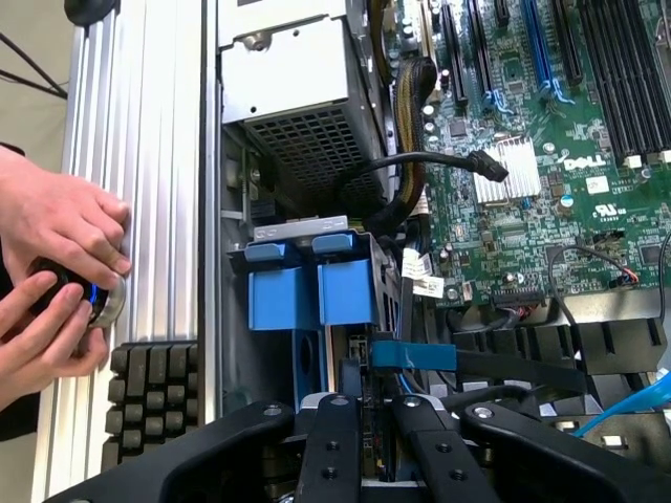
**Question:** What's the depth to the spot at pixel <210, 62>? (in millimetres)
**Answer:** approximately 199 mm

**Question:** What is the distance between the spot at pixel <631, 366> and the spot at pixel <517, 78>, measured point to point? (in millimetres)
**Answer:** approximately 223 mm

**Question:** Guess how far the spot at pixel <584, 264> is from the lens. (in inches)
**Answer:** approximately 10.8 in

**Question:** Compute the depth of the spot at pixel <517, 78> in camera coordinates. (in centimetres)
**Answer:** approximately 31.3 cm

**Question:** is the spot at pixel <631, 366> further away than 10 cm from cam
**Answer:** yes

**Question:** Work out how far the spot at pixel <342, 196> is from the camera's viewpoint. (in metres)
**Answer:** approximately 0.280 m

